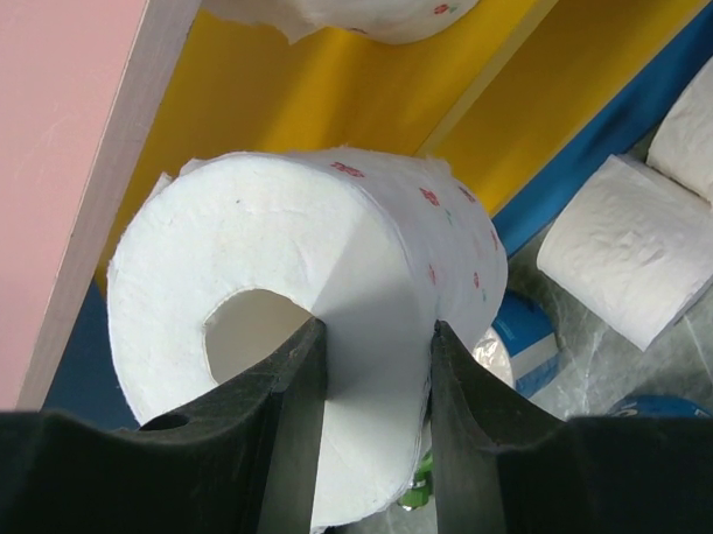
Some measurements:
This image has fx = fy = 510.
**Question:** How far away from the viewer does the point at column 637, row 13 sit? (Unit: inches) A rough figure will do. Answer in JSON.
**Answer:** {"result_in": 11}

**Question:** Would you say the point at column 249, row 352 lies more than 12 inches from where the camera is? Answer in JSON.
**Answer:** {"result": false}

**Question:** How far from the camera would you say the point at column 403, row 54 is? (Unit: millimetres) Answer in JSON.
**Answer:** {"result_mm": 227}

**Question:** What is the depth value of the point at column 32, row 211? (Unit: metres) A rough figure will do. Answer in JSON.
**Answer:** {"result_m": 0.18}

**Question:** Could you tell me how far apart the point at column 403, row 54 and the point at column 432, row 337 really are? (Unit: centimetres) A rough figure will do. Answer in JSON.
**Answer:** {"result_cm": 15}

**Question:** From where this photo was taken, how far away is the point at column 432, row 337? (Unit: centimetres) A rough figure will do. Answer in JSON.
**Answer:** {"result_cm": 13}

